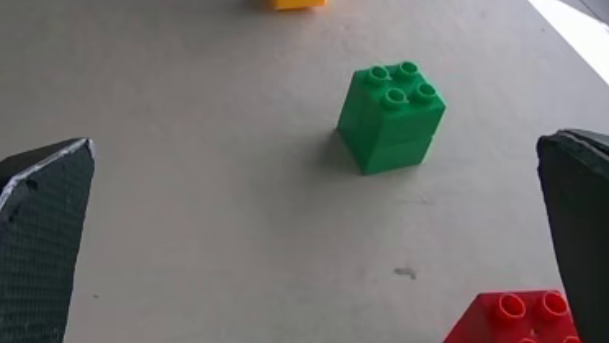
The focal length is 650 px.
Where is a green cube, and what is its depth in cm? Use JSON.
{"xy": [391, 118], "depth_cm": 25.8}
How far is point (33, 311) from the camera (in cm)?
7.7
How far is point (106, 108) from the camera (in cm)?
28.7
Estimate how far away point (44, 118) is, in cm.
27.8
